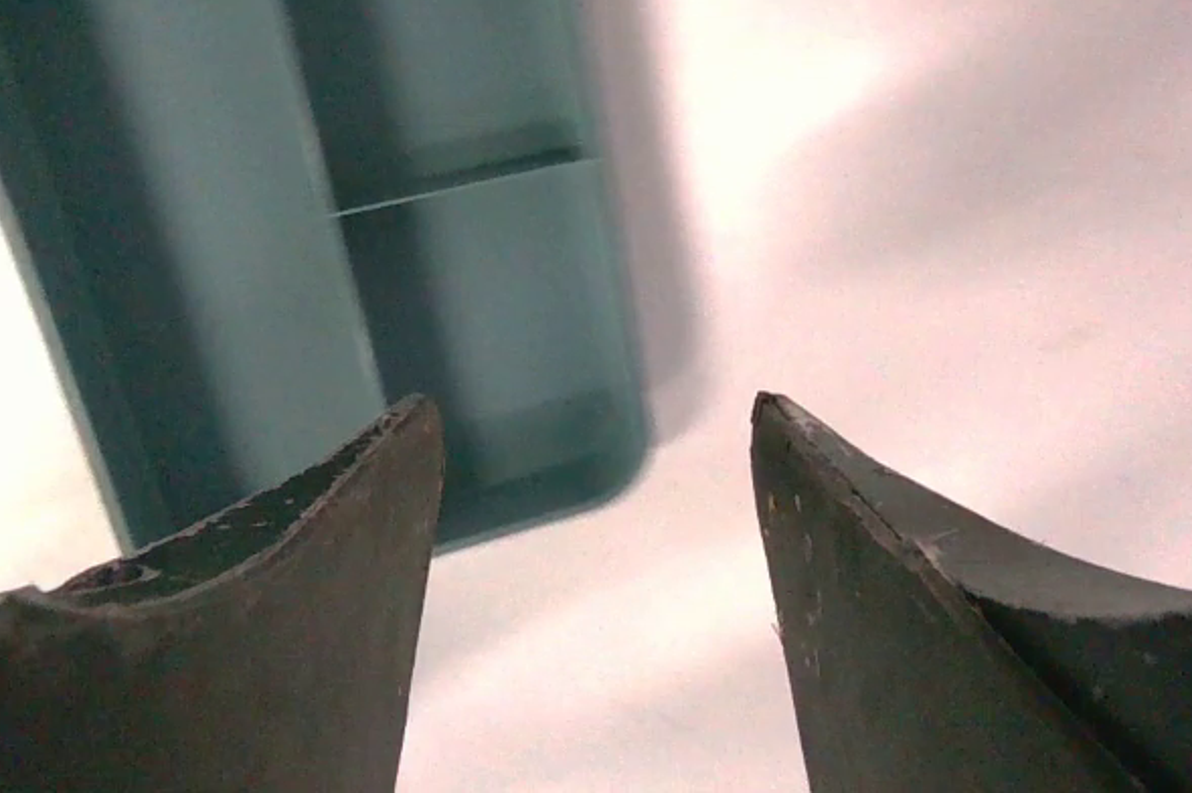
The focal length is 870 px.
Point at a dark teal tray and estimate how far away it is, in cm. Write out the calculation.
Location: (247, 9)
Endpoints: (2, 217), (588, 106)
Size in the image = sqrt((588 - 2)**2 + (217 - 106)**2) = 596 px
Physical size ~ 16.5 cm
Distance = focal length * physical size / size in the image = 870 * 16.5 / 596 = 24.1 cm
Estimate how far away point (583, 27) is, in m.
0.267
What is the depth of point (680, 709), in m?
0.338
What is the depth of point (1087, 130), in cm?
32.5
